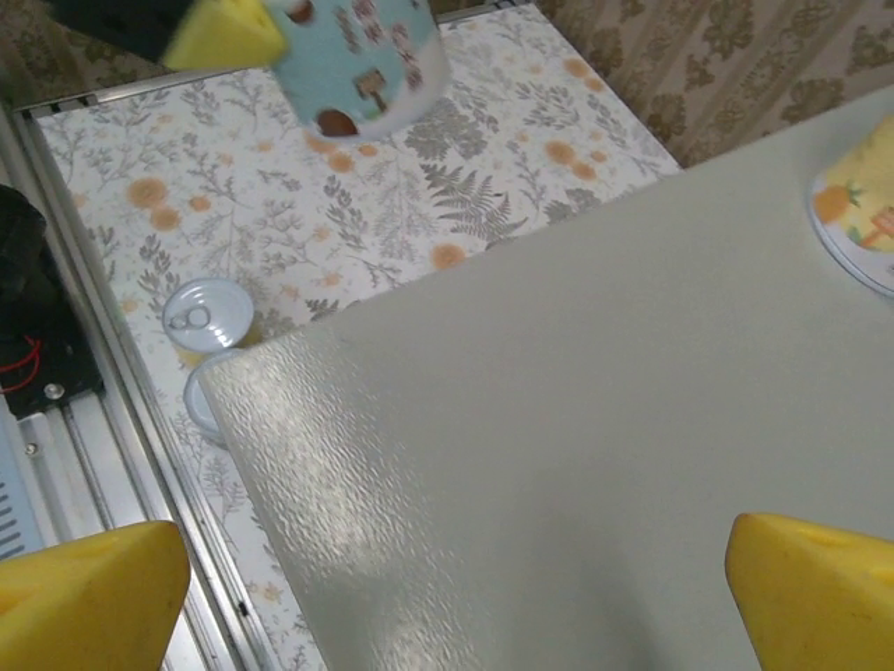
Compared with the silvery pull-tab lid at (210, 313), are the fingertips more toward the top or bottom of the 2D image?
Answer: bottom
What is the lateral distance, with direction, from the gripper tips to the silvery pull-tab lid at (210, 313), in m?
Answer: left: 0.206
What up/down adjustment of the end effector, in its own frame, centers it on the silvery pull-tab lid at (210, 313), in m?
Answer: down: 0.110
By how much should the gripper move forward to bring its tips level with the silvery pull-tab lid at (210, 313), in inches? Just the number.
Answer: 14.4
